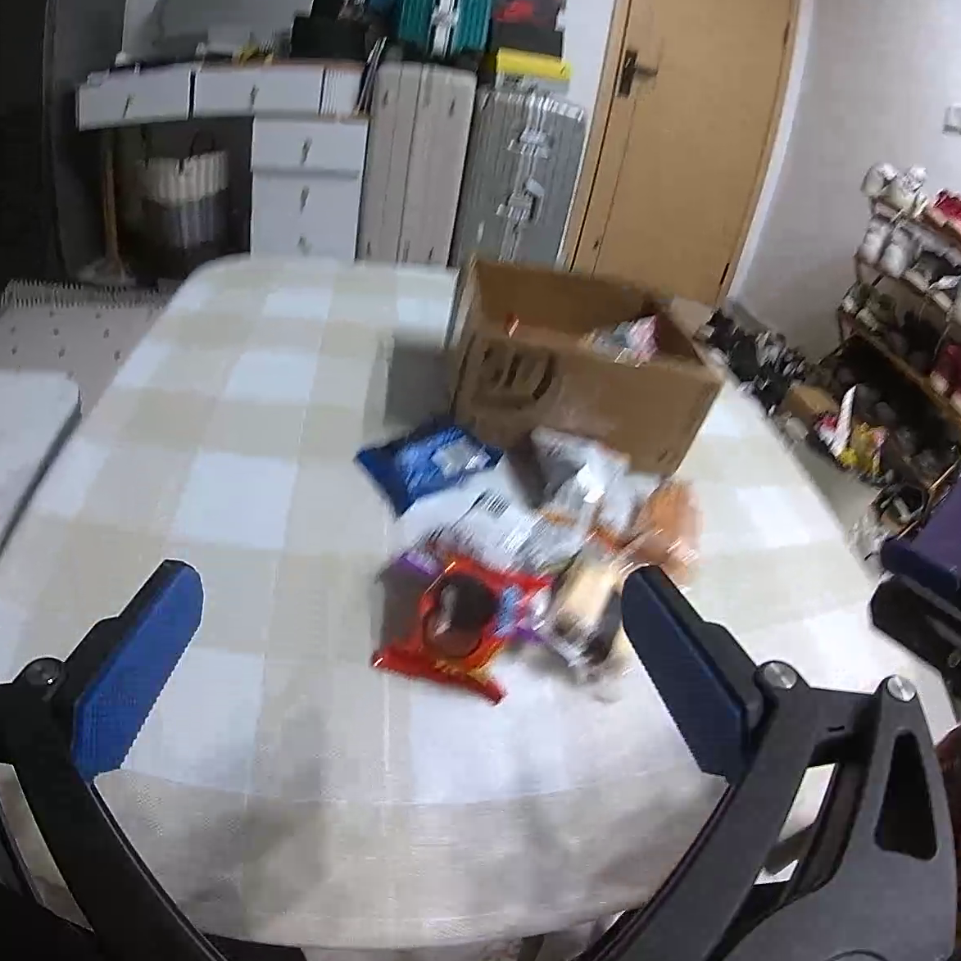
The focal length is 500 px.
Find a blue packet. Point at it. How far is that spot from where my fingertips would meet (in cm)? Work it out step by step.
Where the fingertips would meet: pixel (412, 550), depth ≈ 13.1 cm
Blue packet: pixel (441, 455), depth ≈ 36.2 cm
Ahead = object depth − fingertip depth = 36.2 − 13.1 = 23.1 cm
Right of the fingertips ≈ 2.0 cm
Down from the fingertips ≈ -0.9 cm
Straight-line distance = √(ahead² + right² + down²) = √(23.1² + 2.0² + (-0.9)²) = 23.2 cm
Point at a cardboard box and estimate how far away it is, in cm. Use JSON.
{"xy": [523, 365], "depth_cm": 36.4}
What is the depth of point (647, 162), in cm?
193.3
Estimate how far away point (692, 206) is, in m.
2.054
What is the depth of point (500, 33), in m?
1.293
